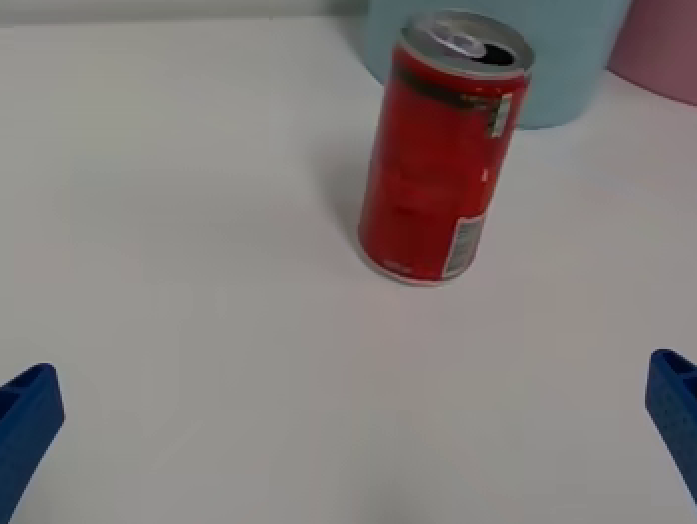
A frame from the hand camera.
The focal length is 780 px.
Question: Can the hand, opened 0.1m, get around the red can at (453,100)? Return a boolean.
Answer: True

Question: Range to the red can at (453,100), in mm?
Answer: Its depth is about 274mm.

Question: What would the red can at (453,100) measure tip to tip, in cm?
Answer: I'd say 11cm.

